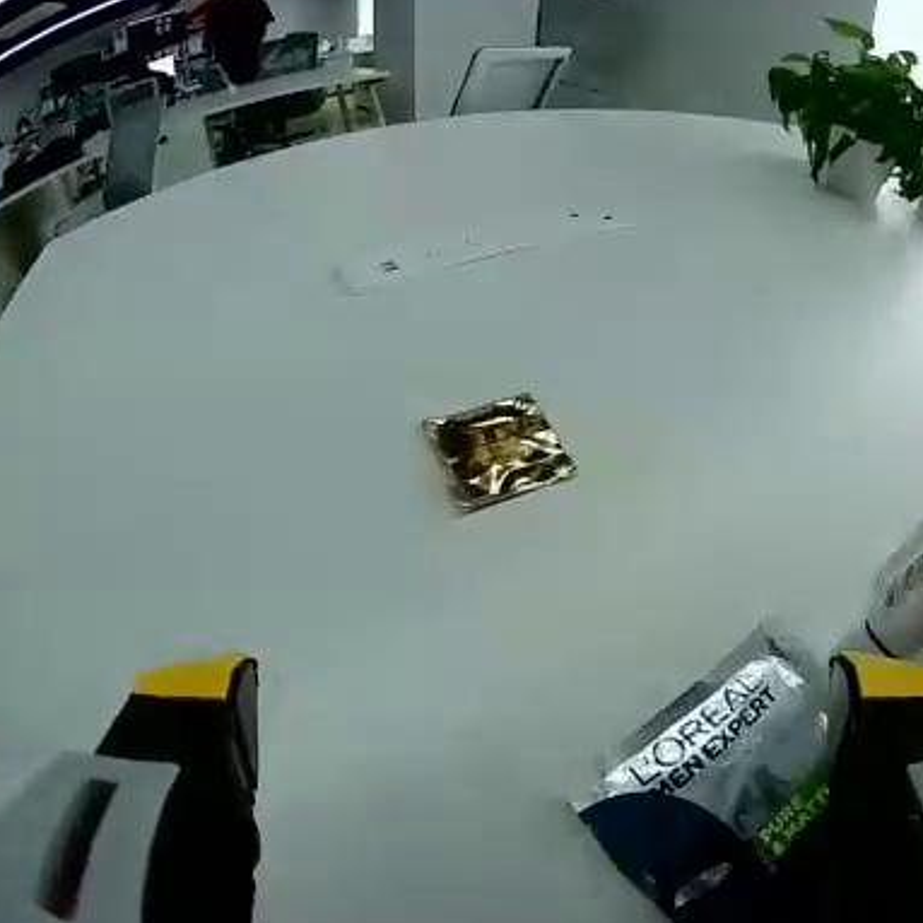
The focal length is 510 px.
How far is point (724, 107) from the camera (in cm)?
217.0
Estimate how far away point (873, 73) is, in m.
0.540
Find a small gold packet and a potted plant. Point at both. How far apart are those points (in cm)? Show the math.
Small gold packet: pixel (502, 449), depth ≈ 26.4 cm
Potted plant: pixel (871, 124), depth ≈ 57.6 cm
Offset in the image plane ≈ 76.4 cm
Depth offset = 57.6 − 26.4 = 31.2 cm
Distance = √(offset in the image plane² + depth offset²) = √(76.4² + 31.2²) = 82.5 cm
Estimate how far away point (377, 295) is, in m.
0.364
